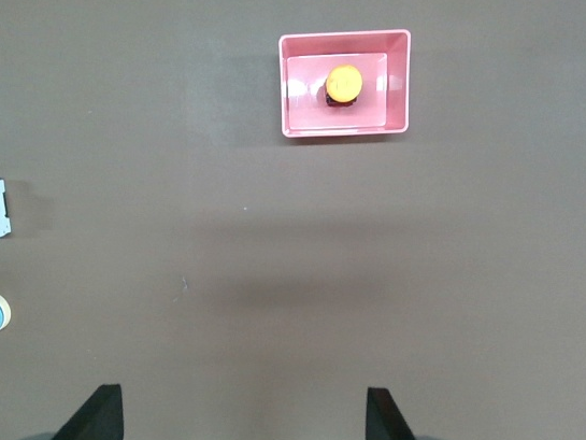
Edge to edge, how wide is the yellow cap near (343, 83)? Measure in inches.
1.5
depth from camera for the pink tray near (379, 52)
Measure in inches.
20.2
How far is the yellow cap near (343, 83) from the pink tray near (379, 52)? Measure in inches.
4.1
